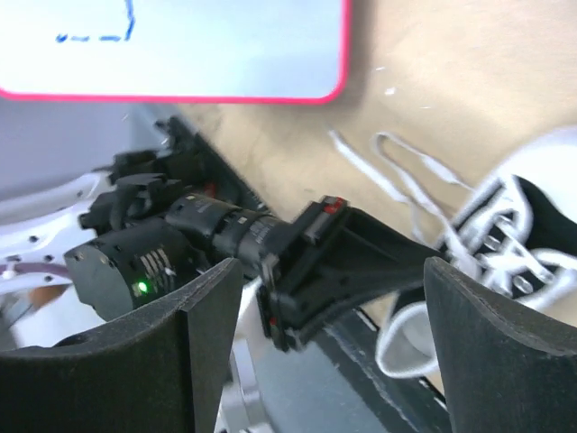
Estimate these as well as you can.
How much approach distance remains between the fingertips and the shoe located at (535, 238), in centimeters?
about 6.5 cm
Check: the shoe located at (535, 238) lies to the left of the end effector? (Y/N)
N
